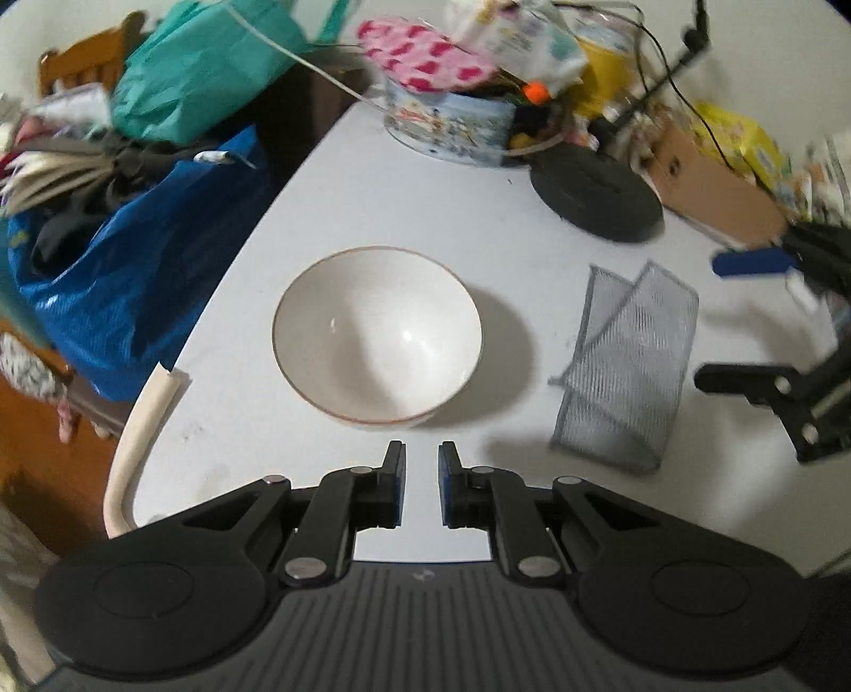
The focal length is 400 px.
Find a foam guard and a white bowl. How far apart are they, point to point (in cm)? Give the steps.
Foam guard: pixel (144, 420), depth ≈ 21.6 cm
White bowl: pixel (378, 335), depth ≈ 25.8 cm
Difference in the image plane ≈ 16.6 cm
Depth difference = 25.8 - 21.6 = 4.2 cm
Straight-line distance = sqrt(difference in the image plane^2 + depth difference^2) = sqrt(16.6^2 + 4.2^2) = 17.1 cm
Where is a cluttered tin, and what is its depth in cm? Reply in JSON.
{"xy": [452, 128], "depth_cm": 37.6}
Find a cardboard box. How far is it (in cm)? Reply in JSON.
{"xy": [712, 186], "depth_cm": 37.7}
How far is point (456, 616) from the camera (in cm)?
4.8
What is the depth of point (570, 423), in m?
0.256
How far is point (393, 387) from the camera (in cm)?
24.8
